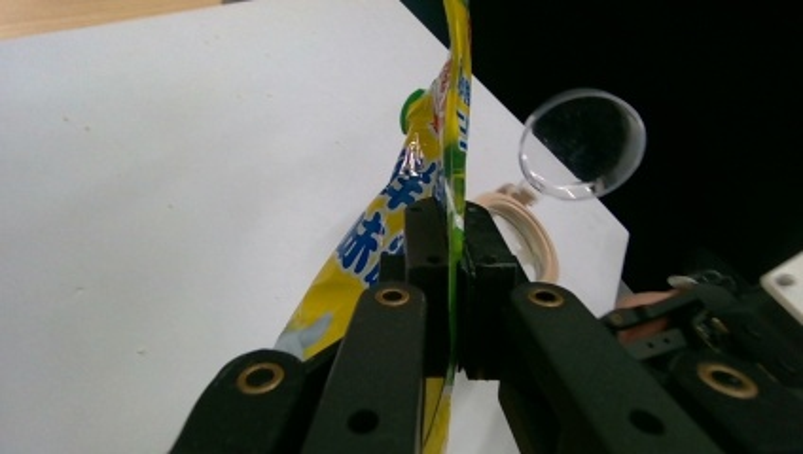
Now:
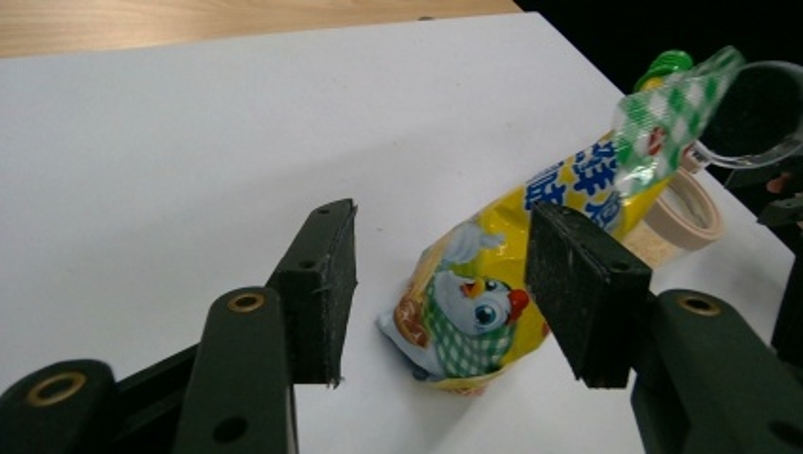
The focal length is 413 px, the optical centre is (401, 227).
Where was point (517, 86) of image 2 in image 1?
[351, 84]
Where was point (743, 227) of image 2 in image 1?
[588, 214]
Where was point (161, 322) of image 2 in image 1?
out of view
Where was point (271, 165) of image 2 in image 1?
out of view
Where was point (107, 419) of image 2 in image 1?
on the gripper
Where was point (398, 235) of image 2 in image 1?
[172, 349]
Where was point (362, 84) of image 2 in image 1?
[118, 116]
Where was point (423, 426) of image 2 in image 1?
out of view
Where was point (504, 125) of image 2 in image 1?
[332, 143]
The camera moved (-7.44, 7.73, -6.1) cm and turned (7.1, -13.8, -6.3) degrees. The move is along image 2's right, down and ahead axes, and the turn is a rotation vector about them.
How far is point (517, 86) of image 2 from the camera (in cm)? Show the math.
Same point in image 1: (351, 84)
Lens distortion: small
With the camera's turn undone = (351, 84) rotated by (-7.1, 13.8, 6.3) degrees = (464, 140)
Parallax in y = 140 - 86 = 54 px
Pixels from centre = 140 - 227 = -87 px
Depth = (focal length * move down - pixels from centre * move ahead) / parallax = (413 * 7.73 - (-87) * (-6.1)) / 54 = (3192.49 - 530.7) / 54 = 2661.79 / 54 = 49.3 cm
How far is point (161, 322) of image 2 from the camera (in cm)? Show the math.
Same point in image 1: out of view, so can't triangulate
Estimated depth: about 20.6 cm
